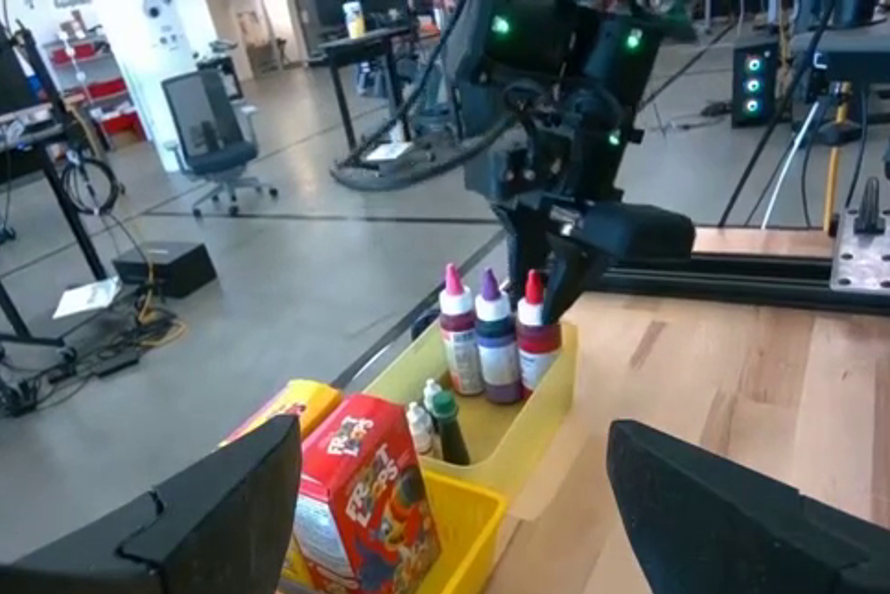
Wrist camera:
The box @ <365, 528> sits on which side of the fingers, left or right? left
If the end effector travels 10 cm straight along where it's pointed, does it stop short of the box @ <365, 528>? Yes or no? Yes.
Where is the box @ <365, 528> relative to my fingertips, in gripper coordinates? Left by 3.0 cm, then down by 14.8 cm, then forward by 16.7 cm.
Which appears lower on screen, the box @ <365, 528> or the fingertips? The box @ <365, 528>.
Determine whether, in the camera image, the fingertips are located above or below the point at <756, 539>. Above.
